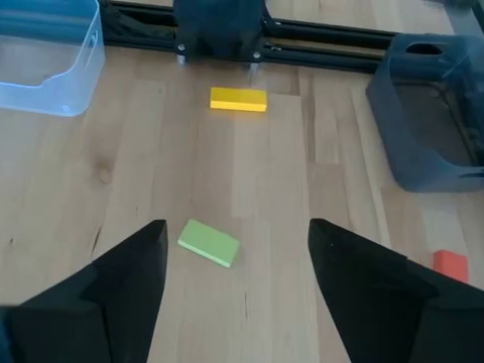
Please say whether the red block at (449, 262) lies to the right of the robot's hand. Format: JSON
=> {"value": true}
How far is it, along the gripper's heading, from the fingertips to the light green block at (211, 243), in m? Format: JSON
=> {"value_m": 0.21}
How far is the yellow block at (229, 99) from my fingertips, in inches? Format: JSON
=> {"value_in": 14}
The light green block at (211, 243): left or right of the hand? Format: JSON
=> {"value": "left"}
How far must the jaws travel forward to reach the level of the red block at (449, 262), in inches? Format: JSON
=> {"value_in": 8}
